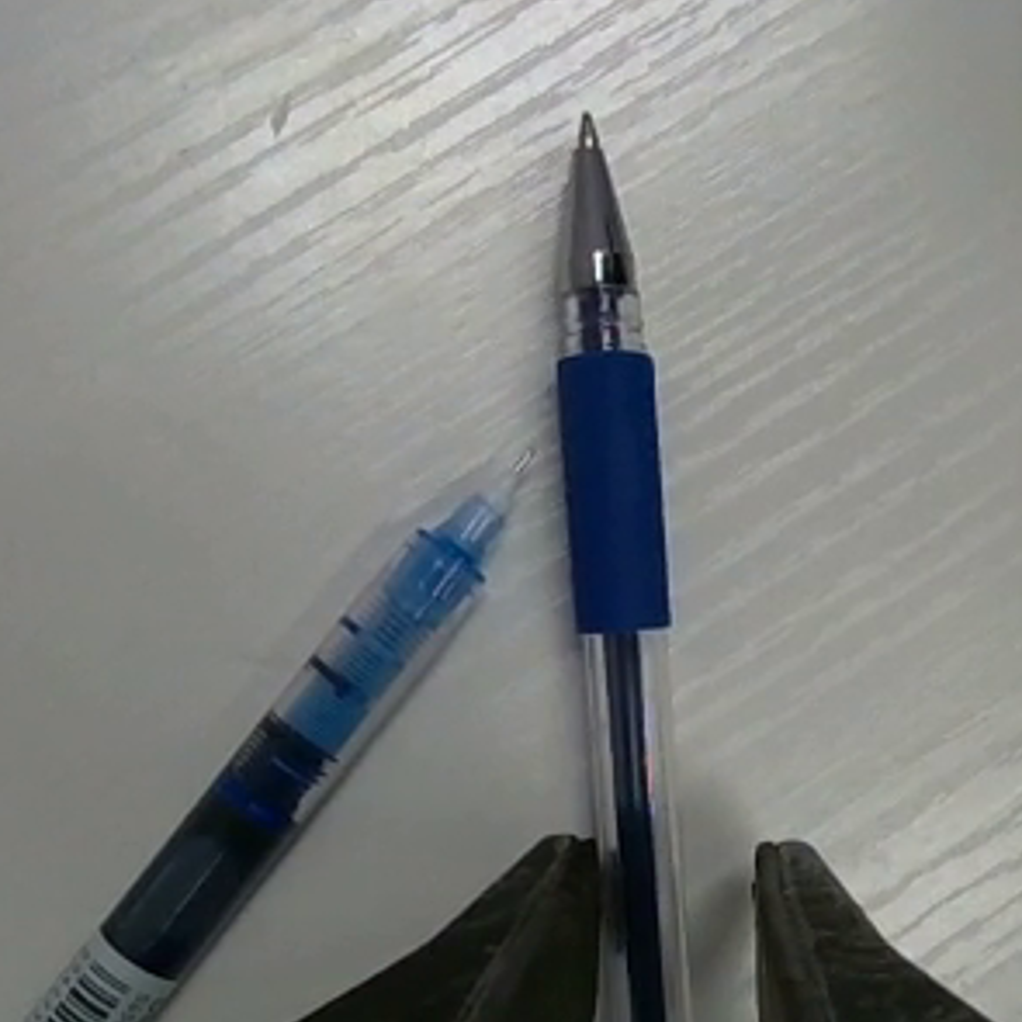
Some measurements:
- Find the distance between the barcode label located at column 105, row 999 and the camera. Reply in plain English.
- That's 13.4 centimeters.
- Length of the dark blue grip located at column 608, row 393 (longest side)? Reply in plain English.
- 2.9 centimeters or so.
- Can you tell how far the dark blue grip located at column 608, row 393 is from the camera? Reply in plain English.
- The camera is 14.1 centimeters from the dark blue grip located at column 608, row 393.
